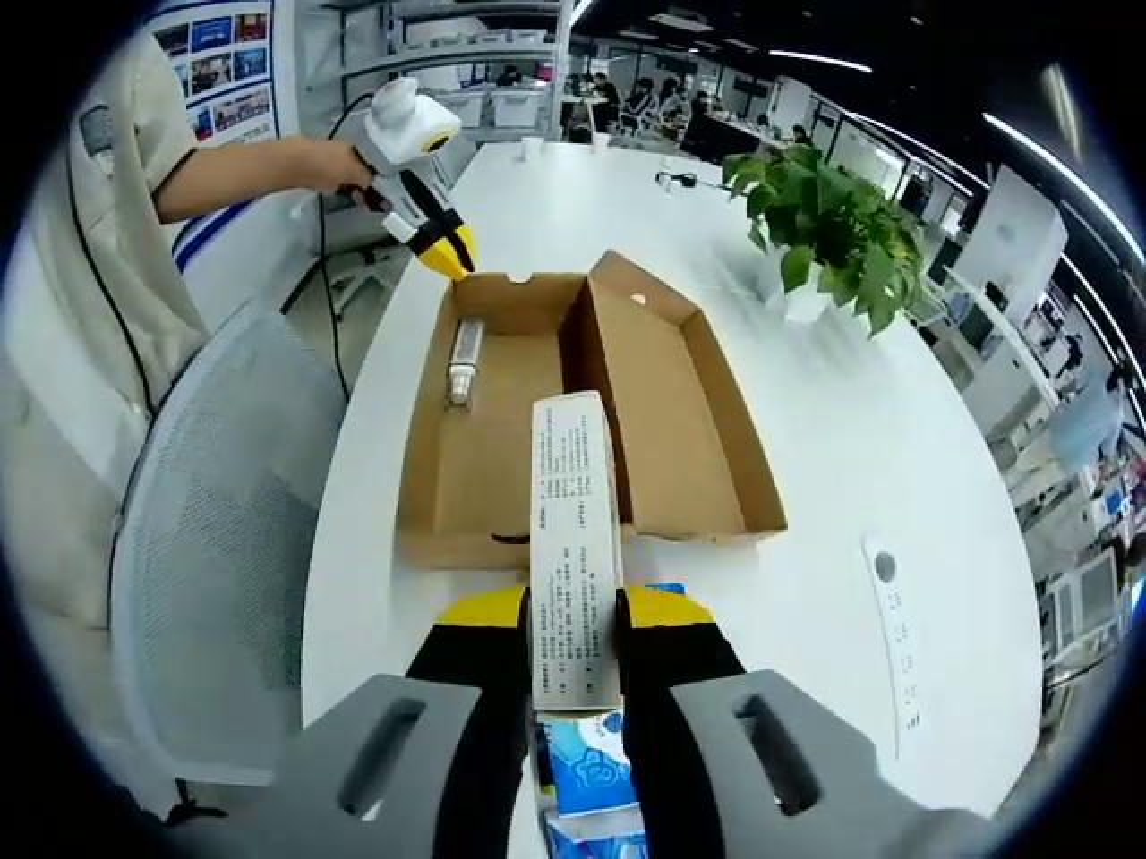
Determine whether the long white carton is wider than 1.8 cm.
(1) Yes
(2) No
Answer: (1) Yes
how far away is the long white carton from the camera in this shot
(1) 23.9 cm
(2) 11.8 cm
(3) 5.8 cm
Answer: (2) 11.8 cm
